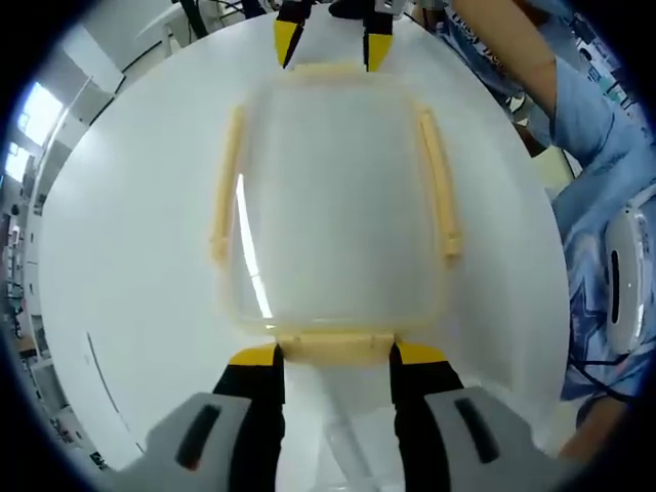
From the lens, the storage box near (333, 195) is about 13.4 centimeters away.
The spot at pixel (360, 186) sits 13.4 centimeters from the camera.
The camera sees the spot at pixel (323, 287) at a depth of 12.5 centimeters.
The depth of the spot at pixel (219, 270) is 12.8 centimeters.
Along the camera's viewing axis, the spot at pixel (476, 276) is 12.4 centimeters out.
